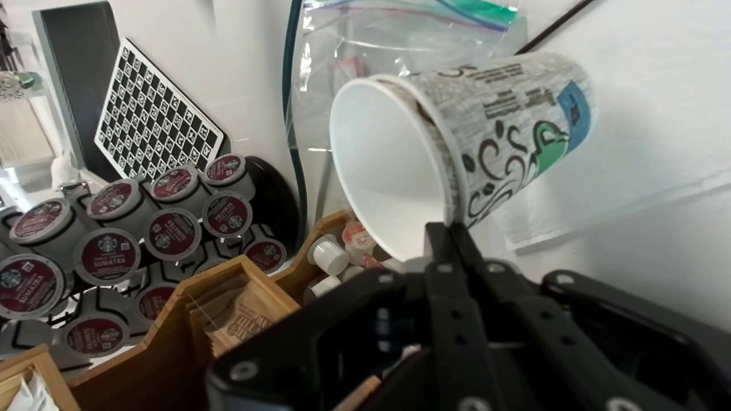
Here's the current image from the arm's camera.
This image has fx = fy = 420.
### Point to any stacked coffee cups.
(502, 115)

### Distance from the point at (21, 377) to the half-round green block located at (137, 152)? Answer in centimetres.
There isn't a half-round green block in this view.

